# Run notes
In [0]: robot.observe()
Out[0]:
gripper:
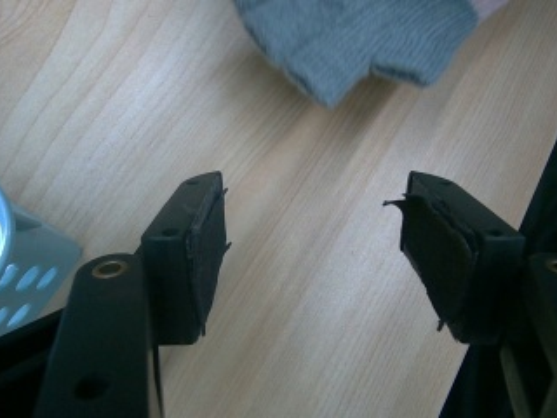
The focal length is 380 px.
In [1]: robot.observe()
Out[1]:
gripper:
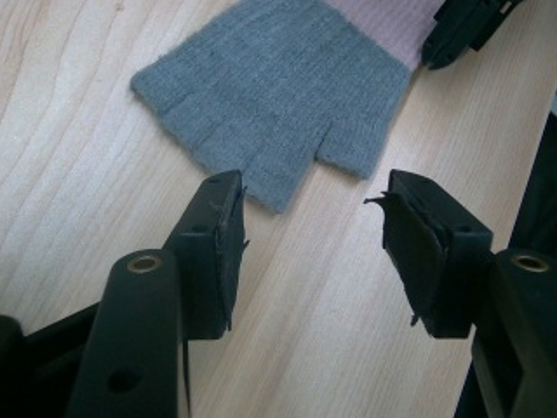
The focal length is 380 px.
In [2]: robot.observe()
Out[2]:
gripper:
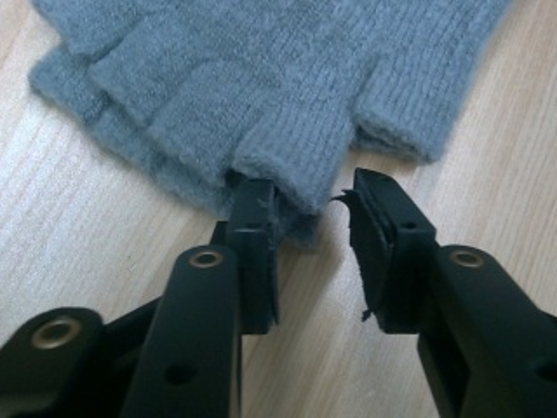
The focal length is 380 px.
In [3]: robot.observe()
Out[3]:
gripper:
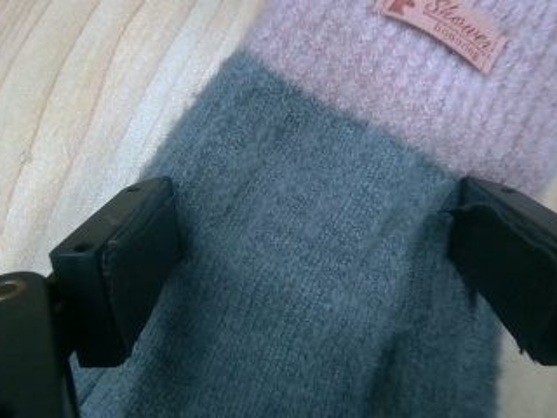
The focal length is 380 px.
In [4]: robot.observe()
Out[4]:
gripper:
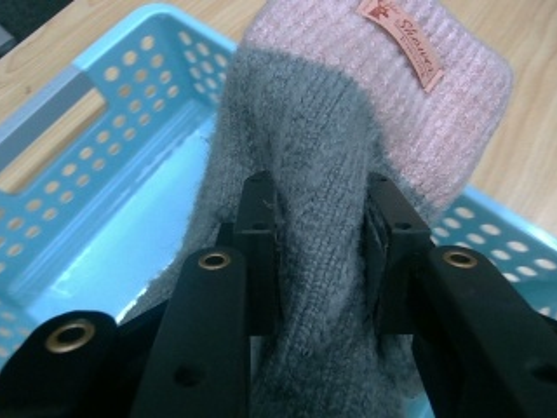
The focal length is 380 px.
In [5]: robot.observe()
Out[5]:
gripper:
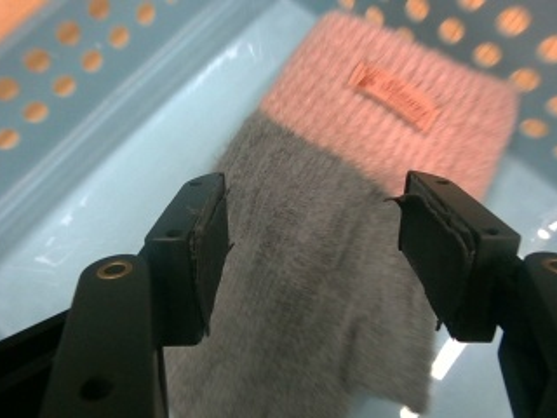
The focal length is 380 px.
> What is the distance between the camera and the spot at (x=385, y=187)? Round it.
0.15m
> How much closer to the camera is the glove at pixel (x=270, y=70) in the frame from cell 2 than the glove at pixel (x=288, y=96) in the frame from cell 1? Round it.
0.08m
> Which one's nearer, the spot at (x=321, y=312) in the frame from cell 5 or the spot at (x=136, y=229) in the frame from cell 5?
The spot at (x=321, y=312) in the frame from cell 5
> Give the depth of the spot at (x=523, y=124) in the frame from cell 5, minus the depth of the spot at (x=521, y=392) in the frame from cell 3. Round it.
0.04m
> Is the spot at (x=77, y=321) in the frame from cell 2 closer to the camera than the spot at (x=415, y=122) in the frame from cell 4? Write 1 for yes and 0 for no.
1
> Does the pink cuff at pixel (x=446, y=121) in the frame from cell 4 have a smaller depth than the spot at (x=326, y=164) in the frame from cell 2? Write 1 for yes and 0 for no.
0
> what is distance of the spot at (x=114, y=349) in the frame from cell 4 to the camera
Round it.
0.06m
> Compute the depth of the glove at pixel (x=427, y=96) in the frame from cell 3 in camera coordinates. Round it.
0.10m
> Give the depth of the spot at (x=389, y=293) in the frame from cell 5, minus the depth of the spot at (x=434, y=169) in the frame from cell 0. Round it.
-0.06m
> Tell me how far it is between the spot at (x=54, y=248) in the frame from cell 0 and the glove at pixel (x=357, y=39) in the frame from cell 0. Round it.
0.15m
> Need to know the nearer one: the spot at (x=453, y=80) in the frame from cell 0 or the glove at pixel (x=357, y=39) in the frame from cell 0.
The glove at pixel (x=357, y=39) in the frame from cell 0
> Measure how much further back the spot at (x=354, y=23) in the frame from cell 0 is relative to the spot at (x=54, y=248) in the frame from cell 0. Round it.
0.04m
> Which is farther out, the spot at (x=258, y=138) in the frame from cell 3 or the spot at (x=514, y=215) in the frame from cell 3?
The spot at (x=258, y=138) in the frame from cell 3
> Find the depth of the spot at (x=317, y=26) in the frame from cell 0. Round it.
0.17m
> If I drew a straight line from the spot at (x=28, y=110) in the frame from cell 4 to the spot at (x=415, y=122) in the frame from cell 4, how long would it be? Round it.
0.20m
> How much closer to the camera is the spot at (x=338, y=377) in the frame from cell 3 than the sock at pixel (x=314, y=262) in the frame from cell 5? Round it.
0.05m
